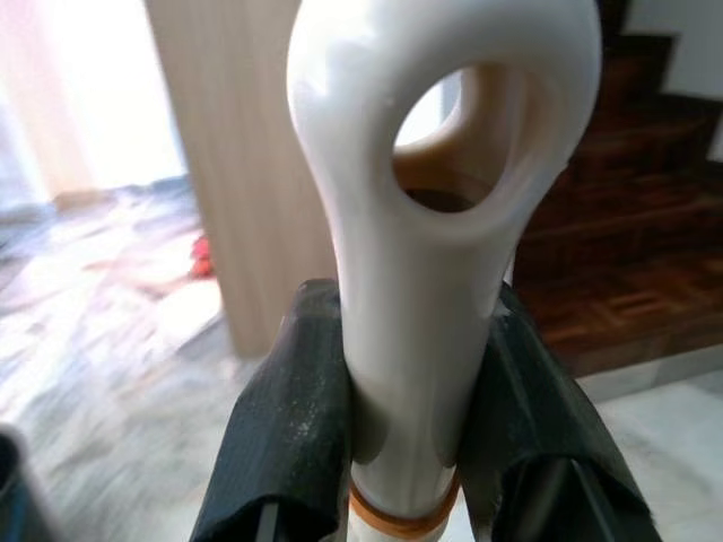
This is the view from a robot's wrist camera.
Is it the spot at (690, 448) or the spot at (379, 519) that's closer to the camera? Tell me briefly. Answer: It's the spot at (379, 519).
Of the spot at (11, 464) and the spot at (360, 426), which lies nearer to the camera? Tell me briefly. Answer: The spot at (360, 426) is closer.
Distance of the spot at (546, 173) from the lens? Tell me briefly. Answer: Looks like 6.7 cm.
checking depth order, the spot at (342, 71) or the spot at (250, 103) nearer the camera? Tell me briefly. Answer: I'd say the spot at (342, 71).
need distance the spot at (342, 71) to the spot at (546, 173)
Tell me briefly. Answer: About 3.2 cm.
